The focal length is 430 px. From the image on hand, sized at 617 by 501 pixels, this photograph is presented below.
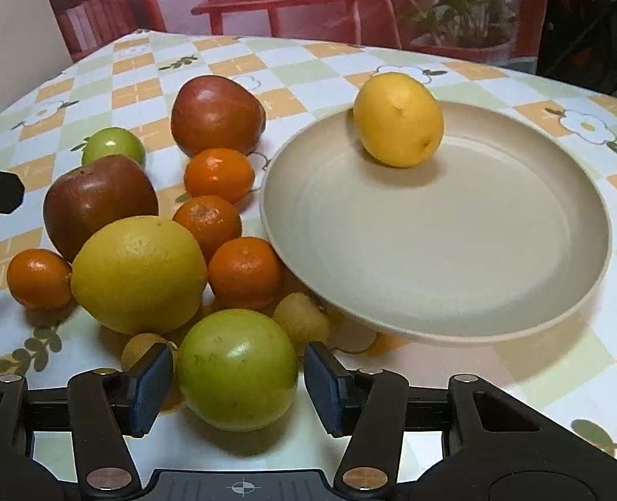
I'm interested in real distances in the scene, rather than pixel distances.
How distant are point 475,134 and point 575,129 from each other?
4.65 inches

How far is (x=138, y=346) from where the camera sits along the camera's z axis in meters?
0.170

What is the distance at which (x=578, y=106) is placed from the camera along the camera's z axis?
13.20 inches

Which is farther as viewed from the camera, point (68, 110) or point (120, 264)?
point (68, 110)

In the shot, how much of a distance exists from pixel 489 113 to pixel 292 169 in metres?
0.146

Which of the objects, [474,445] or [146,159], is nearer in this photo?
[474,445]

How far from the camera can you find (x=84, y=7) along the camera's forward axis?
0.688 metres

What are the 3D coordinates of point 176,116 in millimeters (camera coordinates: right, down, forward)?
(-84, -88, 265)

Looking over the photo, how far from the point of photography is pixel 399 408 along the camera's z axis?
8.3 cm

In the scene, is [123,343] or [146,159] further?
[146,159]

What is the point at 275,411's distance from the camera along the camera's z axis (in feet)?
0.467

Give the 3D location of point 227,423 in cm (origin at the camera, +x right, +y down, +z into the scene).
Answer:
(-2.7, 6.0, 14.1)

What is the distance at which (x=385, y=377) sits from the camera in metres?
0.098

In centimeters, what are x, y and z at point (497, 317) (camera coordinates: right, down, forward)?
(8.9, 3.0, 18.8)

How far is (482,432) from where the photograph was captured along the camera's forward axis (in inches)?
2.77

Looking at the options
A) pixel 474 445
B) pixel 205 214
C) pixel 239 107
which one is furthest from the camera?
pixel 239 107

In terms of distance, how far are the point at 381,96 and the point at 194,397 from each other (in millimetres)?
196

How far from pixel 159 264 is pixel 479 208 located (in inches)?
7.06

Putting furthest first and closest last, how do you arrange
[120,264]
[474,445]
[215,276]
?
[215,276]
[120,264]
[474,445]

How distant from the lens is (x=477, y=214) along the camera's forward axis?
0.783 feet

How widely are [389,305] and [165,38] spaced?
54.9 centimetres

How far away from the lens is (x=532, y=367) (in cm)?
17.4

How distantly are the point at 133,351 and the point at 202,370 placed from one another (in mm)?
49
